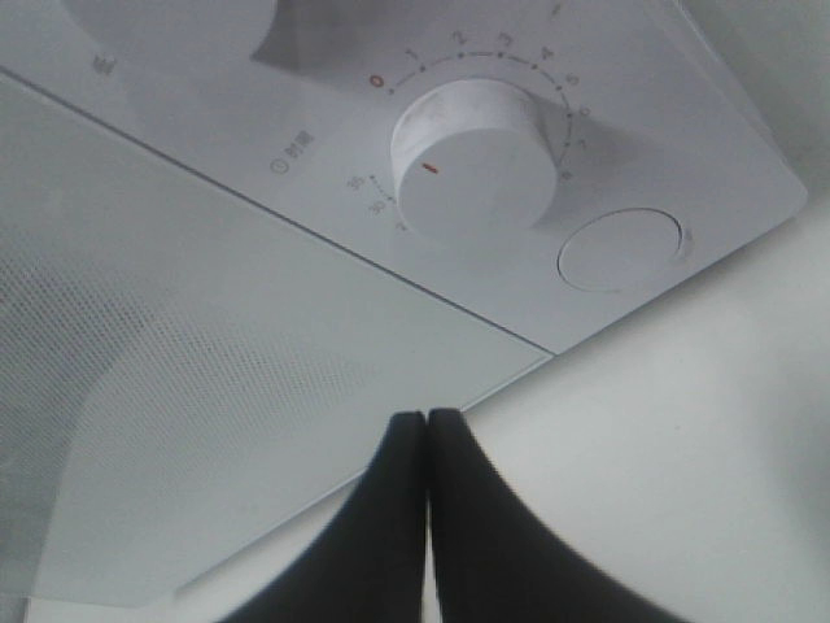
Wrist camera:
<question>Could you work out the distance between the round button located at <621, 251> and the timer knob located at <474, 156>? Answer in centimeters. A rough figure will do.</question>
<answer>approx. 7 centimeters</answer>
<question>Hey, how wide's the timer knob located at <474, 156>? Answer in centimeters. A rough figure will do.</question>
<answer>approx. 3 centimeters</answer>
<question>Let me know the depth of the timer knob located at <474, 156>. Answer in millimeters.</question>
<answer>approx. 136 millimeters</answer>
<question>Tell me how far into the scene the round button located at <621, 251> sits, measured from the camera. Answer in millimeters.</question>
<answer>approx. 188 millimeters</answer>
